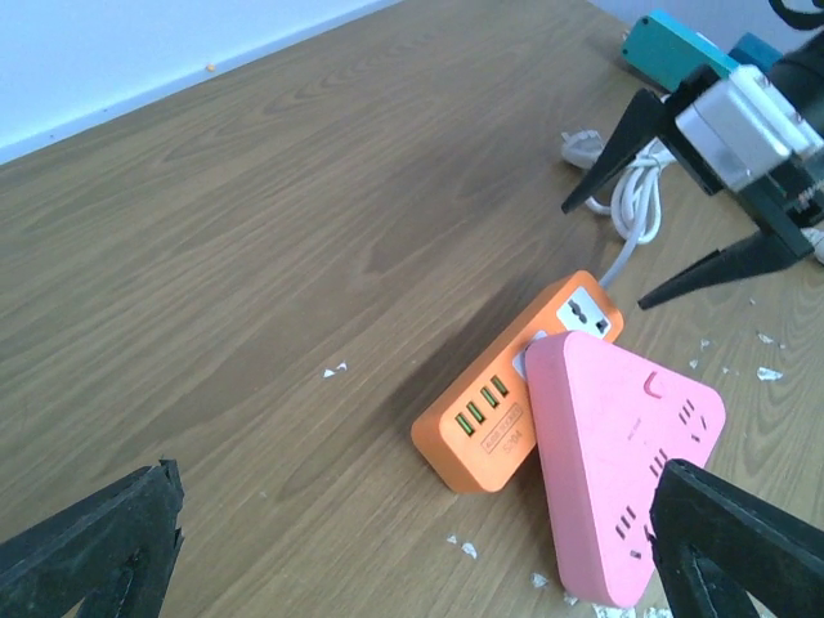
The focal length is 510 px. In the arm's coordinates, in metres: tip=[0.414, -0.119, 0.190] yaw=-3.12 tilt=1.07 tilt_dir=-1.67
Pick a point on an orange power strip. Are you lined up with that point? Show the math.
Orange power strip: pixel (473, 434)
Spot straight below the gripper: (339, 597)
Offset right in the picture ≈ 0.060 m
Offset up in the picture ≈ 0.070 m
Picture right, in the arm's axes = (cos(yaw), sin(yaw)) = (cos(-3.12), sin(-3.12)) = (-1.000, -0.022)
Picture up, in the arm's axes = (-sin(yaw), cos(yaw)) = (0.022, -1.000)
Move = offset right × picture right + offset up × picture up = 0.060 × (-1.000, -0.022) + 0.070 × (0.022, -1.000) = (-0.058, -0.071) m
Goal = tip + move = (0.414, -0.119) + (-0.058, -0.071) = (0.356, -0.190) m
Length of the move = √((-0.058)² + (-0.071)²) = 0.092 m
Lined up (within 0.02 m)? 0.092 ≥ 0.02, so no
